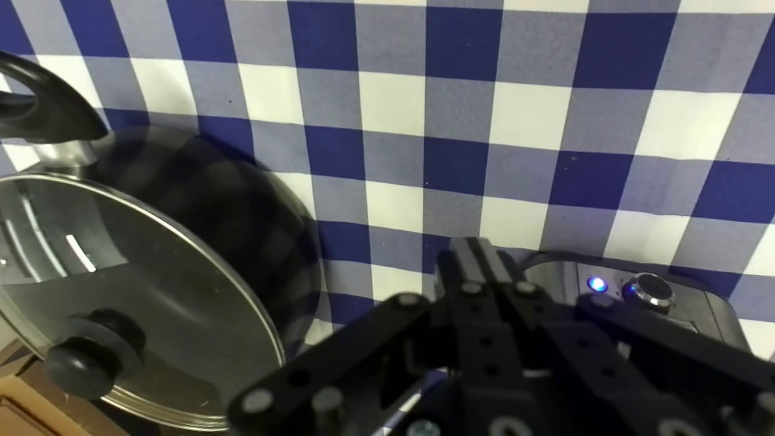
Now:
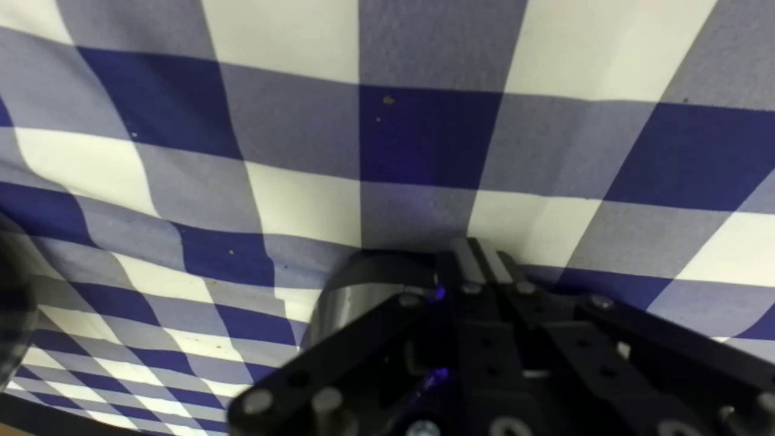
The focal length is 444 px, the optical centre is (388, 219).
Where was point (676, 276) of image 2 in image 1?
[743, 271]
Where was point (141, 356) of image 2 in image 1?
hidden
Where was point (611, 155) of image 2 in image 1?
[693, 188]
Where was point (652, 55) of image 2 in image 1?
[708, 137]
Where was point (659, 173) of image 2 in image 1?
[721, 198]
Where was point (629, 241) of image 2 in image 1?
[710, 244]
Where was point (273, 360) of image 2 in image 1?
hidden
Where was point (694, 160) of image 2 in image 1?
[740, 190]
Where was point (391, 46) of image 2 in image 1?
[579, 134]
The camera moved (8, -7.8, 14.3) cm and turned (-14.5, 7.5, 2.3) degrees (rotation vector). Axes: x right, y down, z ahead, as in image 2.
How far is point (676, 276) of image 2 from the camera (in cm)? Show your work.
Same point in image 1: (743, 271)
Lens distortion: small
Corrected for the turn = (743, 271) rotated by (14.5, -7.5, -2.3) degrees = (658, 146)
Disparity in y = 146 - 276 = -130 px
Pixels from centre = 146 - 219 = -73 px
Depth = (focal length * move down - pixels from centre * move ahead) / disparity = (444 * (-7.8) - (-73) * 14.3) / (-130) = (-3463.2 - (-1043.9)) / (-130) = -2419.3 / (-130) = 18.6 cm
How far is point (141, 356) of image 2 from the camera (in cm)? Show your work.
Same point in image 1: hidden, so can't triangulate
Depth: about 33.8 cm
